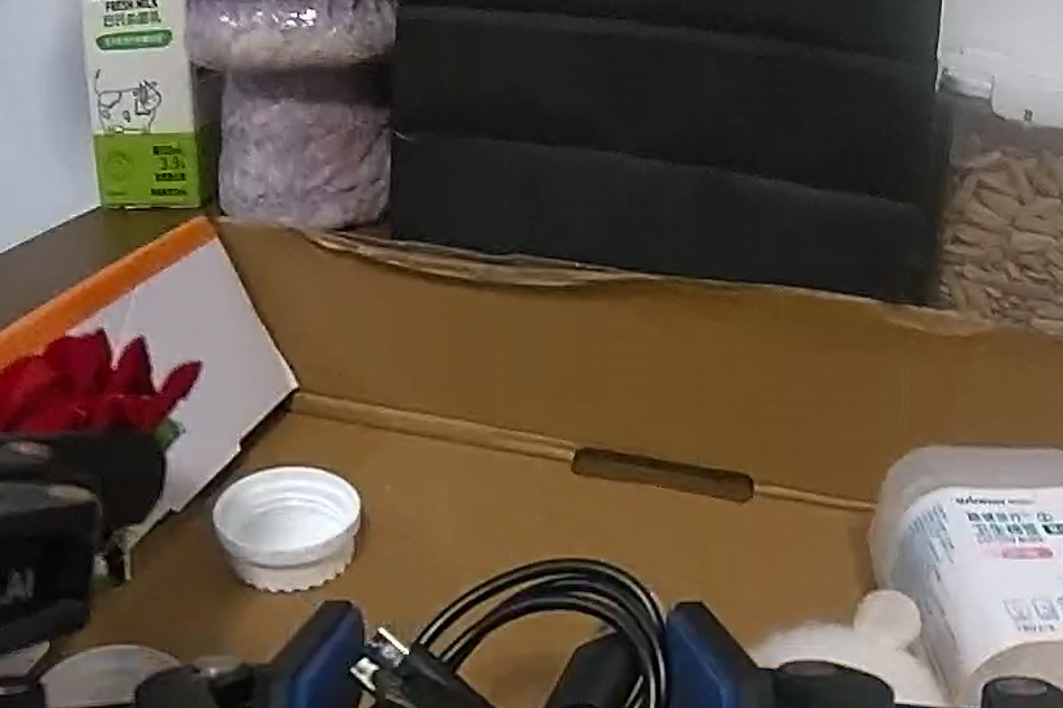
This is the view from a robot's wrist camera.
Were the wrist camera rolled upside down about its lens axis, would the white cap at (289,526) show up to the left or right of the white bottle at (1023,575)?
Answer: right
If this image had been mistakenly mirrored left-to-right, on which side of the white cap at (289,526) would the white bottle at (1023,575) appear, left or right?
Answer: left
